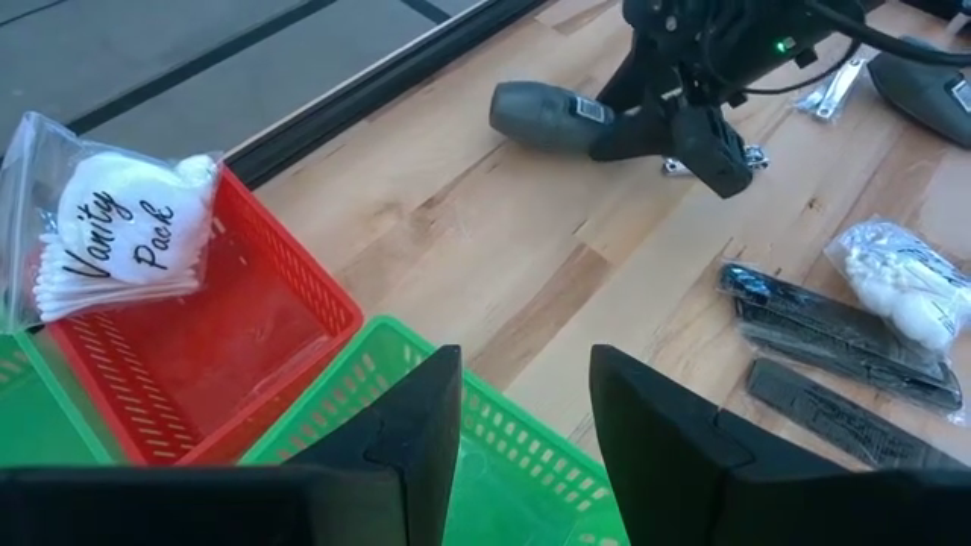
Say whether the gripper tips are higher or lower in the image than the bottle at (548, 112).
Lower.
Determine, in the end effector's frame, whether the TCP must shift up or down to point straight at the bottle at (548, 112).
Up.
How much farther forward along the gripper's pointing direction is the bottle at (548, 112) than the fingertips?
27.5 cm.
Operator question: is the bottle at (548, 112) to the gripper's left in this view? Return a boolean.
False
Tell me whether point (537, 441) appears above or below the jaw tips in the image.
Below.
